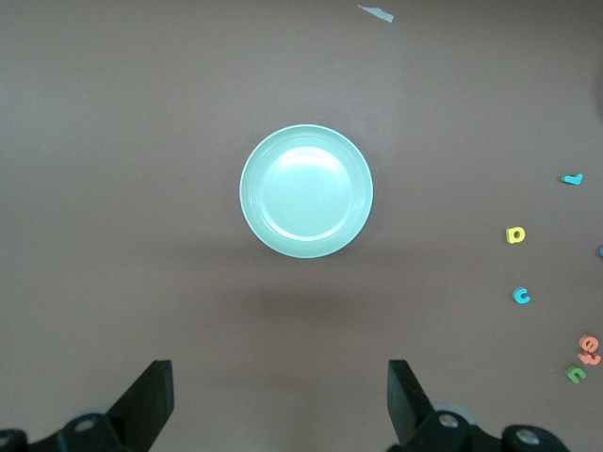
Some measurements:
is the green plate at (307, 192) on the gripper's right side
yes

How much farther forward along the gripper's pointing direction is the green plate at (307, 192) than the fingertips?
It's 16.0 in.

